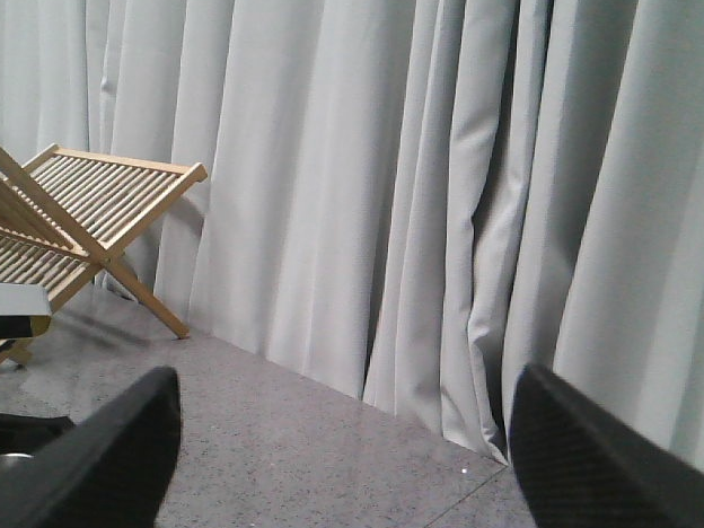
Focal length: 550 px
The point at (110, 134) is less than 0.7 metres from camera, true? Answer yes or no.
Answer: No.
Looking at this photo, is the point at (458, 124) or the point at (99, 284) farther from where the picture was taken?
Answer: The point at (99, 284), by depth.
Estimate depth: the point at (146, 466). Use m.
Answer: Estimated at 0.093 metres.
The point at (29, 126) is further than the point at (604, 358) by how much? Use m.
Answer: Roughly 0.736 metres.
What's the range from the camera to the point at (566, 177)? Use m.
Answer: I'd say 0.533 metres.
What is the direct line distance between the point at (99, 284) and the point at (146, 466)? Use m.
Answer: I get 1.135 metres.
